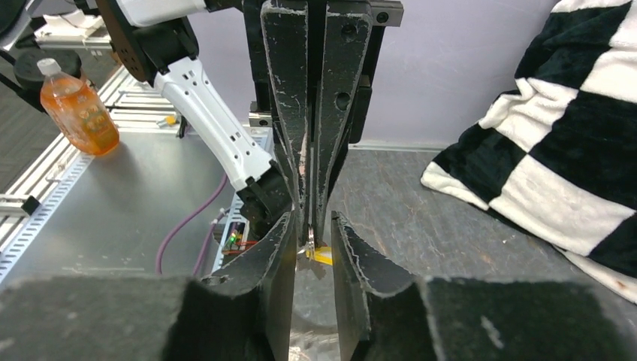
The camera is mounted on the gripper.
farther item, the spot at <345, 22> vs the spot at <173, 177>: spot at <173, 177>
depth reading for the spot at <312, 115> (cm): 17
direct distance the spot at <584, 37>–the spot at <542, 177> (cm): 21
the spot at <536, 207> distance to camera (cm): 55
